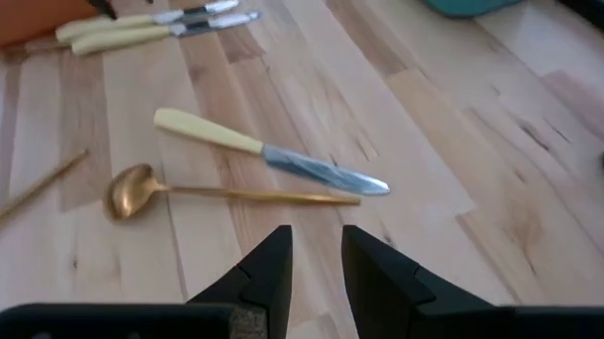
> To grab the handle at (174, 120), should the gripper head left or right in the camera's view?
left
> If the handle were slid sideways to the farther side edge of the photo, which edge would it reach, right or left?
right
